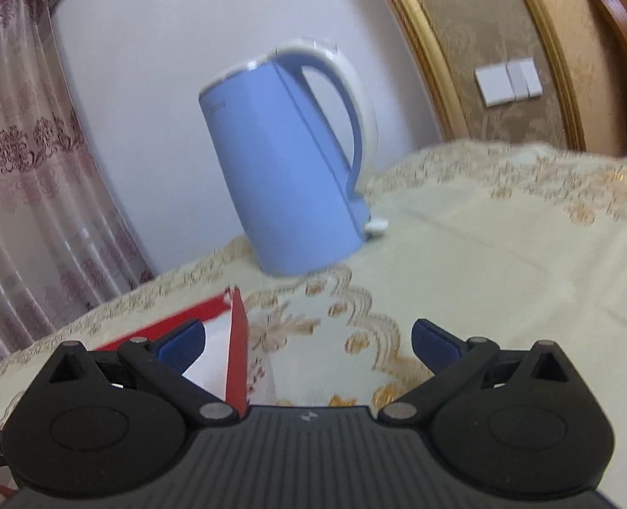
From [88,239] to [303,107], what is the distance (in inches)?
46.11

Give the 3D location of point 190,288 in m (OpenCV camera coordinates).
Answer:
(-0.177, 0.050, 0.426)

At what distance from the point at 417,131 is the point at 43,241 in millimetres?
1300

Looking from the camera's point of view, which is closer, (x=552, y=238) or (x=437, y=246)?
(x=552, y=238)

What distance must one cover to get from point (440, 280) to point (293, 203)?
0.162 meters

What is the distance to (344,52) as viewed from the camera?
2.380ft

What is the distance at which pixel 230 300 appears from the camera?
0.874 feet

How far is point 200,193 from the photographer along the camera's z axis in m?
1.056

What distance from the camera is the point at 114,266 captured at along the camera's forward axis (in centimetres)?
111.5

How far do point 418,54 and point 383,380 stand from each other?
71.6cm

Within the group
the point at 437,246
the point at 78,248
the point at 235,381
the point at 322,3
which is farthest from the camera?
the point at 78,248

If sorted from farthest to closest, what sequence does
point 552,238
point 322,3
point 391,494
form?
point 322,3 > point 552,238 > point 391,494

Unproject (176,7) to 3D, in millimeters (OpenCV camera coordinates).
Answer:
(-461, -831, 733)

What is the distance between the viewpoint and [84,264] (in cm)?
100.8

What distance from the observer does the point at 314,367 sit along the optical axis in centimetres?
20.2

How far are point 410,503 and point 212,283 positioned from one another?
0.408 m

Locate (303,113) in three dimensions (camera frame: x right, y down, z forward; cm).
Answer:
(-1.0, -14.0, 28.9)

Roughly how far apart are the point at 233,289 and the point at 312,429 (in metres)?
0.216

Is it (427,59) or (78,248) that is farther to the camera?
(78,248)

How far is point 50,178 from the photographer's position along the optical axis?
34.65 inches

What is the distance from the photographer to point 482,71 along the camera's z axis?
57.0 centimetres

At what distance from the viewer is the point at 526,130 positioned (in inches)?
23.85

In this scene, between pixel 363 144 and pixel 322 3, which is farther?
pixel 322 3
